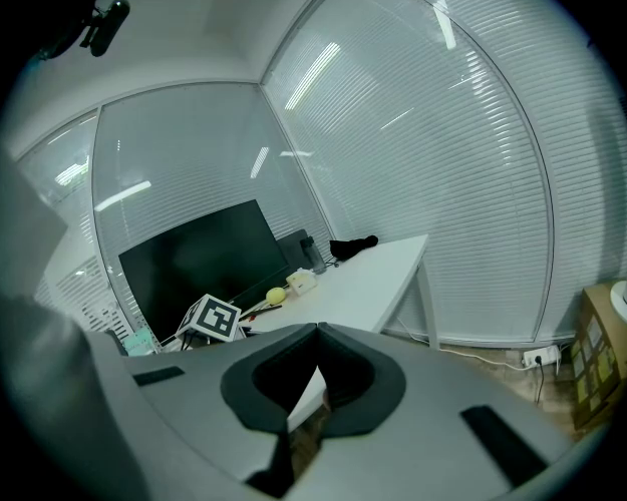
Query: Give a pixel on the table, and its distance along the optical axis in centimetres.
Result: x=383, y=277, 44.2 cm
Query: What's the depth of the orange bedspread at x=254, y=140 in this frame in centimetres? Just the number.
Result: orange bedspread not found
